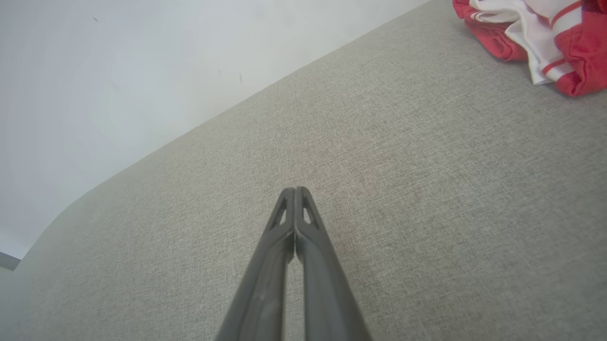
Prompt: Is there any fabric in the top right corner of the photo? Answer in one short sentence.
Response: Yes, there is some fabric in the top right corner.

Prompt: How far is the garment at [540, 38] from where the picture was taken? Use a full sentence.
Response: Looking through the camera, the garment at [540, 38] is about 14.9 centimetres away.

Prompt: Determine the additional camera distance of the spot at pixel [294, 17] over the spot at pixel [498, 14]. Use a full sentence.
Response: The spot at pixel [294, 17] is farther from the camera than the spot at pixel [498, 14] by 30.9 centimetres.

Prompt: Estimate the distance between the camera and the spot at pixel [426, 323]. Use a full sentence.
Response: The range from the camera to the spot at pixel [426, 323] is 10.9 centimetres.

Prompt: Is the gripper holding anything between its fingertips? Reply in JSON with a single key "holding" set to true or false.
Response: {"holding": false}

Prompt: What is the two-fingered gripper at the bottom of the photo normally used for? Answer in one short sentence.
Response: It is used for grasping and moving objects.

